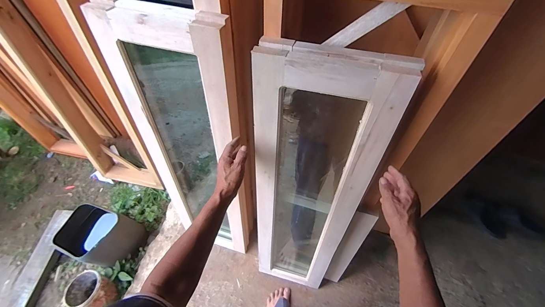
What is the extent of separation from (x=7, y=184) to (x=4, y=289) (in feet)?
2.473

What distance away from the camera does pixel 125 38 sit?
60.8cm

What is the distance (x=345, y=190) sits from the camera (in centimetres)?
70.8

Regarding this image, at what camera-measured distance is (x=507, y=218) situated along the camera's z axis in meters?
1.398

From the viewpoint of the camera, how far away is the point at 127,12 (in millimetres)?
576

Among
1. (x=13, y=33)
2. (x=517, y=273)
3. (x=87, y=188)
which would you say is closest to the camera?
(x=13, y=33)

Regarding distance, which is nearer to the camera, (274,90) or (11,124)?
(274,90)

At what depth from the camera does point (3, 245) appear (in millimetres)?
1595

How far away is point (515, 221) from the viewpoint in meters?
1.390

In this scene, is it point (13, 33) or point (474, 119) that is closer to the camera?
point (474, 119)

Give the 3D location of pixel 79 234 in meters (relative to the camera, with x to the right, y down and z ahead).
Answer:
(-1.096, 0.462, 1.423)

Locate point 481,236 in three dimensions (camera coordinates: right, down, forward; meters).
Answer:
(1.153, 0.460, 1.384)

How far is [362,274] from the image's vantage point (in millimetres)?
1332

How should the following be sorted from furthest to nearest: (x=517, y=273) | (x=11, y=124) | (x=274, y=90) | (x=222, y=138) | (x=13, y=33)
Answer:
(x=11, y=124), (x=517, y=273), (x=13, y=33), (x=222, y=138), (x=274, y=90)

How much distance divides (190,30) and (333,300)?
4.384 ft

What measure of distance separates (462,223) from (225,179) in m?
1.487

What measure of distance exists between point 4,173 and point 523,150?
339.6 centimetres

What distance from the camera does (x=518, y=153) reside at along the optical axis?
1.426m

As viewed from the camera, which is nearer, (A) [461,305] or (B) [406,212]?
(B) [406,212]

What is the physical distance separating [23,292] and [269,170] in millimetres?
1643

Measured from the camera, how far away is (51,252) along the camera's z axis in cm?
147.6

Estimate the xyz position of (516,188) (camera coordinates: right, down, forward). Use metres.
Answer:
(1.380, 0.198, 1.421)

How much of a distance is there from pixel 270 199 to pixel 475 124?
0.667 meters
